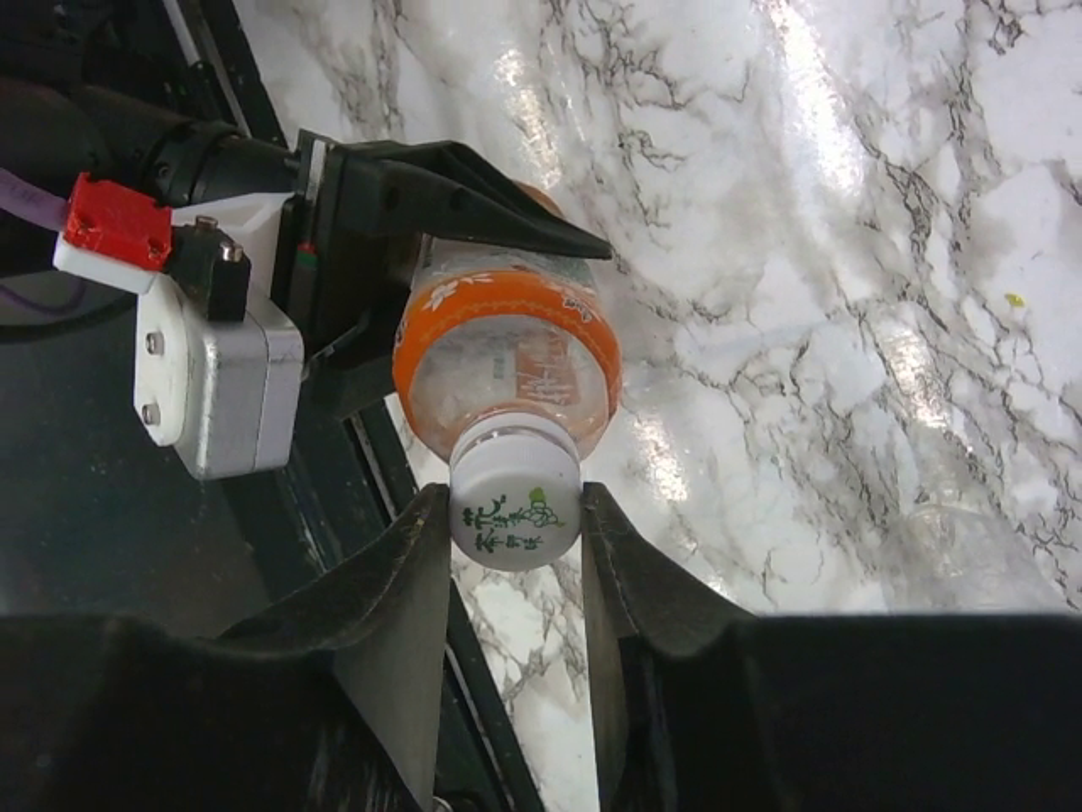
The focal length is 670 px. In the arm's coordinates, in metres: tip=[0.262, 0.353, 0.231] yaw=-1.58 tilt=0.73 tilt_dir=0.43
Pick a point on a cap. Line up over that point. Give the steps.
Cap: at (516, 477)
Spot straight below the gripper: (518, 497)
Gap right in the image ~ 0.006 m
Gap up in the image ~ 0.010 m
Image right, in the arm's axes = (cos(yaw), sin(yaw)) = (cos(-1.58), sin(-1.58)) = (-0.009, -1.000)
Image up, in the arm's axes = (-sin(yaw), cos(yaw)) = (1.000, -0.009)
Move = gap right * image right + gap up * image up = 0.006 * (-0.009, -1.000) + 0.010 * (1.000, -0.009) = (0.010, -0.006) m
Target = tip + move = (0.262, 0.353) + (0.010, -0.006) = (0.272, 0.347) m
Distance to move = sqrt(0.010**2 + (-0.006)**2) = 0.012 m
Lined up before the move (within 0.02 m)? 0.012 < 0.02, so yes
